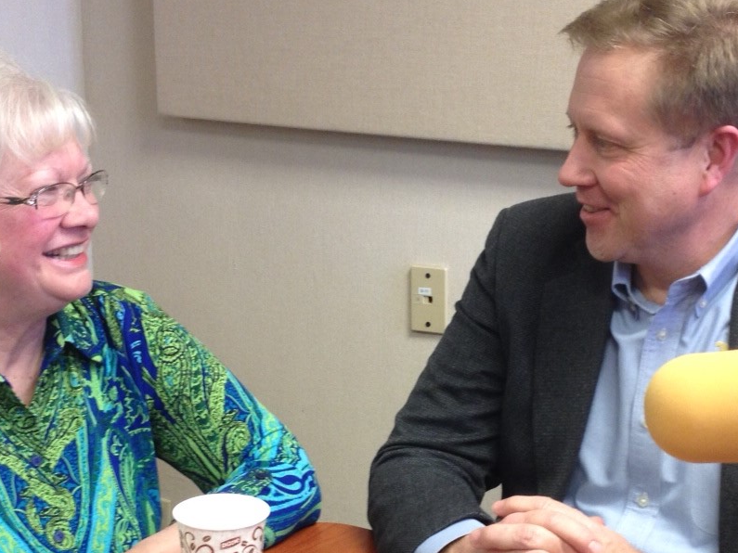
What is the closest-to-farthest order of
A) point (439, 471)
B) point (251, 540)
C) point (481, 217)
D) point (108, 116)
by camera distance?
point (251, 540) → point (439, 471) → point (481, 217) → point (108, 116)

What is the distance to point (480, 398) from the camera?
5.46 ft

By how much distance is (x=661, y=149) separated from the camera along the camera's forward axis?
1.53 metres

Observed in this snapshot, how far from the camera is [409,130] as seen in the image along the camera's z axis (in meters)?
2.47

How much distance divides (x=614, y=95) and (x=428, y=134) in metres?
0.93

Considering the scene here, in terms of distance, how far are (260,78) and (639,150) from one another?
1248mm

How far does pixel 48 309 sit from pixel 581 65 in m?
0.69

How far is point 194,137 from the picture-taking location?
9.22 ft

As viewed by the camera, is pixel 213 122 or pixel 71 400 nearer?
pixel 71 400

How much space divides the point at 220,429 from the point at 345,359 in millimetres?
1099

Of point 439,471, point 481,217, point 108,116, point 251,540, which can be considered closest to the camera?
point 251,540

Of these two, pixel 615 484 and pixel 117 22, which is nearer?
pixel 615 484

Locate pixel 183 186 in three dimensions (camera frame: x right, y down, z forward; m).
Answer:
(-0.39, -0.19, 2.85)

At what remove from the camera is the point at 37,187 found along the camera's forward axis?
1496mm

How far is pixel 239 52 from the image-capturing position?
8.69 ft

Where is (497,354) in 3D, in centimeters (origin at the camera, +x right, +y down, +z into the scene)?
(16, 10, 167)

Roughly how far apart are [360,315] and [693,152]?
47.9 inches

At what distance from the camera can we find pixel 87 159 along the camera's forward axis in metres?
1.60

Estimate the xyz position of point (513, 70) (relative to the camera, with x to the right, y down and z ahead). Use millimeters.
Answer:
(256, -362, 2336)

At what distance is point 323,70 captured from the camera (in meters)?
2.55

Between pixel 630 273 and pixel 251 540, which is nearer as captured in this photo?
pixel 251 540

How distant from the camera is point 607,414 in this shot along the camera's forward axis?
62.4 inches

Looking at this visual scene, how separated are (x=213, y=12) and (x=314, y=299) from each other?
60cm
